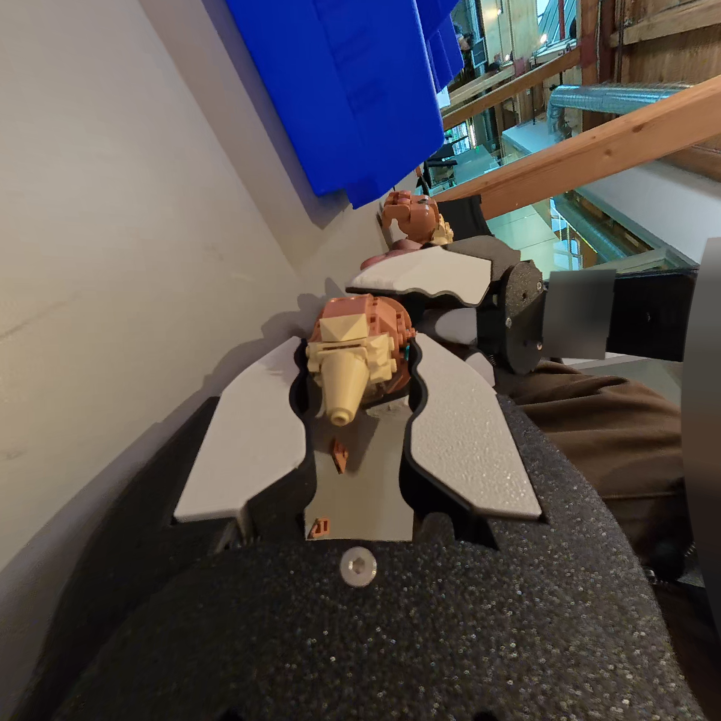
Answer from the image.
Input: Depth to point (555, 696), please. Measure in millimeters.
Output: 38 mm.
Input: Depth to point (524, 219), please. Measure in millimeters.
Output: 3941 mm.
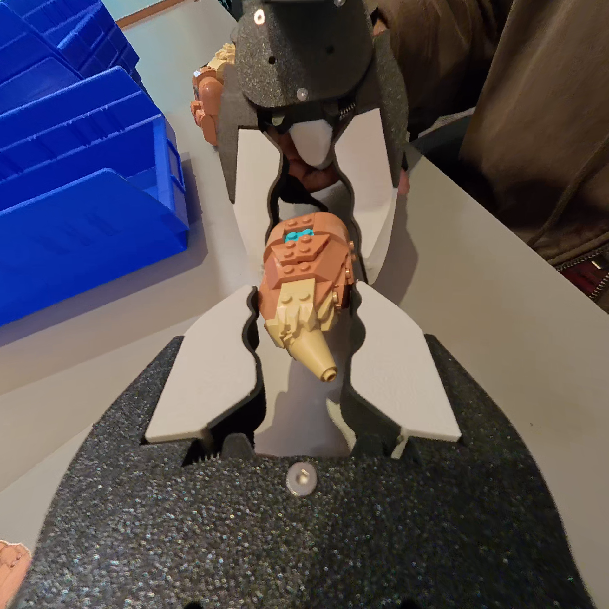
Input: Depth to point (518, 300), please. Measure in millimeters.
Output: 184 mm.
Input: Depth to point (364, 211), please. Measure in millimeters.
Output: 143 mm.
